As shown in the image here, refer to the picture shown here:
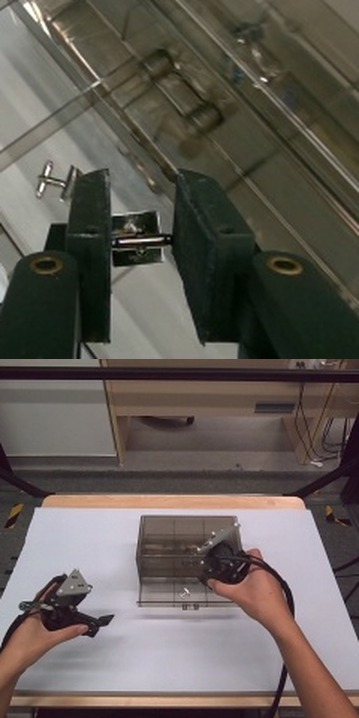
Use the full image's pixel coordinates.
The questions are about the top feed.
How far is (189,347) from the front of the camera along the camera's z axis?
0.646ft

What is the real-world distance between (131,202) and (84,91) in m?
0.070

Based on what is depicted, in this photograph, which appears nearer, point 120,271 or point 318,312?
point 318,312

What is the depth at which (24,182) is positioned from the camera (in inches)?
7.94

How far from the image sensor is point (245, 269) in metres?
0.077

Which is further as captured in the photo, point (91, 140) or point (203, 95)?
point (91, 140)

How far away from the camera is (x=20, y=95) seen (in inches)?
8.50

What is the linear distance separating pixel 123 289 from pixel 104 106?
99 mm

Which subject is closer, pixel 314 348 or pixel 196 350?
pixel 314 348

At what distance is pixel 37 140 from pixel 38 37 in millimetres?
67

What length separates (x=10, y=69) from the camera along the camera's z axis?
0.219m

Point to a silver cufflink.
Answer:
(138,236)

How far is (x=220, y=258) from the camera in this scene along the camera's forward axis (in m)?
0.075

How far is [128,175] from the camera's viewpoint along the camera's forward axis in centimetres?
21.6

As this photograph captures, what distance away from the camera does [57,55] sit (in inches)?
8.77

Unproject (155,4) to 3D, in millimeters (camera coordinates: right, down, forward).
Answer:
(-8, -58, 131)

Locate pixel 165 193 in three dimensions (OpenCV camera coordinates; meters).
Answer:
(-0.008, 0.007, 0.214)

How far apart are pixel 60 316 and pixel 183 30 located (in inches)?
4.03
